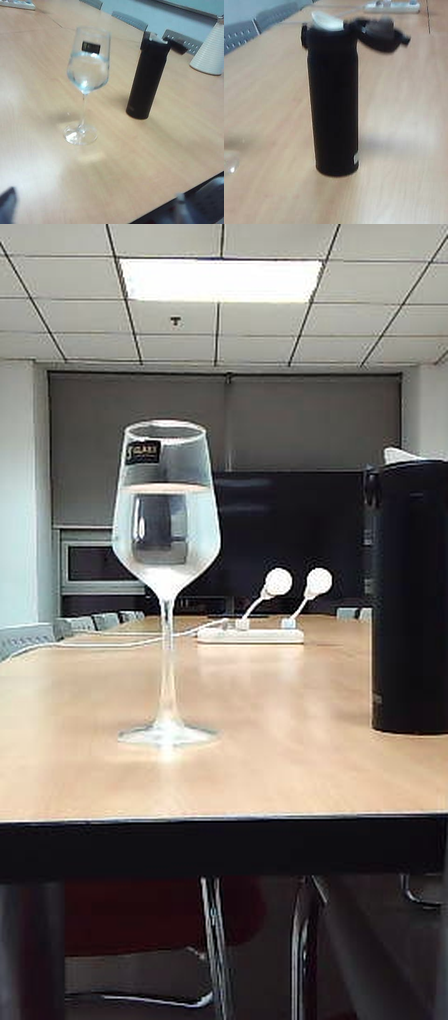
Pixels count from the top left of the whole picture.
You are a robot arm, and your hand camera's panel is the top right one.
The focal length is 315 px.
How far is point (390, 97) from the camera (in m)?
0.705
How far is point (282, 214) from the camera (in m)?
0.399
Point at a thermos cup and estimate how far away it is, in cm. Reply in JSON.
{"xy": [332, 105], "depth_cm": 40.2}
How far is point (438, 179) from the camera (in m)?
0.443
